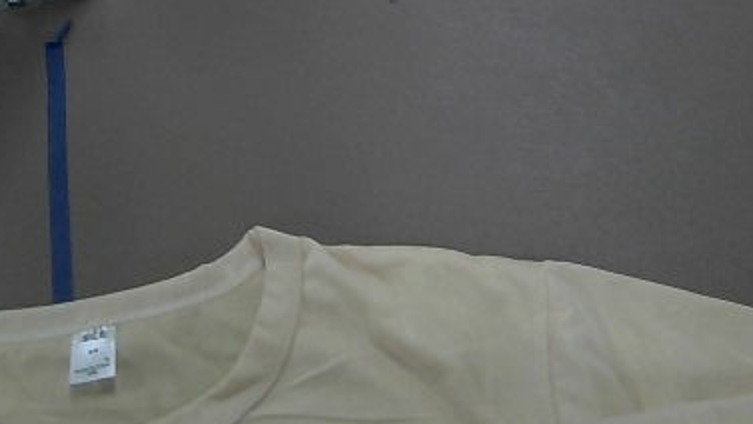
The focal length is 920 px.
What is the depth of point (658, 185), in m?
0.415
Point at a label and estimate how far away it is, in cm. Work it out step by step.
Pixel: (90, 345)
Edges: (92, 329), (92, 381)
Size in pixels = 381 - 329 = 52 px
True size ~ 2.3 cm
Depth = focal length * true size / size in pixels = 920 * 2.3 / 52 = 40.7 cm
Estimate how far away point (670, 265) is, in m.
0.396
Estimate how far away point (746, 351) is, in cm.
37.4
